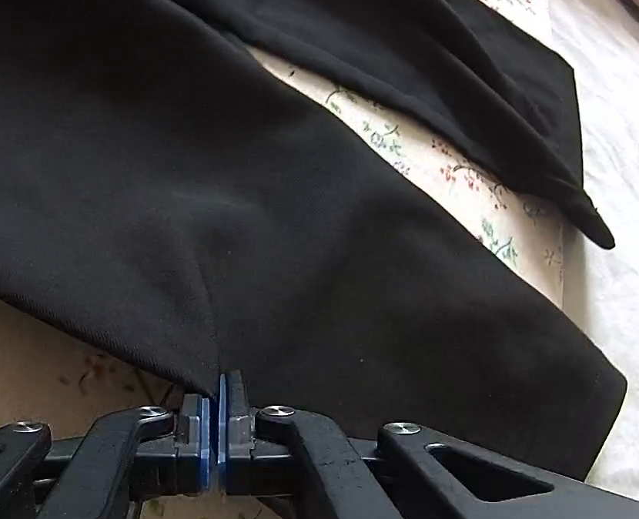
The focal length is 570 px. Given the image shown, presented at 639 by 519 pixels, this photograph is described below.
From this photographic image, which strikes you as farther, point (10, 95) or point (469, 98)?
point (469, 98)

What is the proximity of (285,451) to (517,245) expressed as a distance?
0.24 metres

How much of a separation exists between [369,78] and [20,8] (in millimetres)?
180

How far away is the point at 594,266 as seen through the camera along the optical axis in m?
0.33

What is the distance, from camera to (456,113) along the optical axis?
0.32 metres

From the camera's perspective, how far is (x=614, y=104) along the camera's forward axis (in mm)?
461

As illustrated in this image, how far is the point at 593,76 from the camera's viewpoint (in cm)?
46.4

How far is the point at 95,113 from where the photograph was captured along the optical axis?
17.5 centimetres

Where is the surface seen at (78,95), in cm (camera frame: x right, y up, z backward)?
(-7.9, 5.5, -17.5)

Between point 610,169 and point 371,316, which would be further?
point 610,169

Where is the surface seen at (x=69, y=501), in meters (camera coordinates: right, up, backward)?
(-0.031, -0.031, -0.064)

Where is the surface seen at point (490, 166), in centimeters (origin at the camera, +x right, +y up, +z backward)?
(9.7, 5.1, -31.0)

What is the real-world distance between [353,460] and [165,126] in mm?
149

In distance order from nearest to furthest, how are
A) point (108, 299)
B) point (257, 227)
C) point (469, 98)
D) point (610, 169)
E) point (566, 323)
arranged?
point (108, 299)
point (257, 227)
point (566, 323)
point (469, 98)
point (610, 169)

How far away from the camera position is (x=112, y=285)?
15.5 cm

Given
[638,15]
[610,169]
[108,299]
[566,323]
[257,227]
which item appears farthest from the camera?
[638,15]

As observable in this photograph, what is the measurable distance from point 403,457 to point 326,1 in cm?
29.3

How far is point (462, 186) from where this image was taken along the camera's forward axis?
29.4cm

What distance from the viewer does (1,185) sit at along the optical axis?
14.4 cm

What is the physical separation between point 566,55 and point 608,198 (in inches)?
6.15

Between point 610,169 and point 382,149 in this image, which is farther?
point 610,169

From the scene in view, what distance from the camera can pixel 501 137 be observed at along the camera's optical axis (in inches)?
12.39
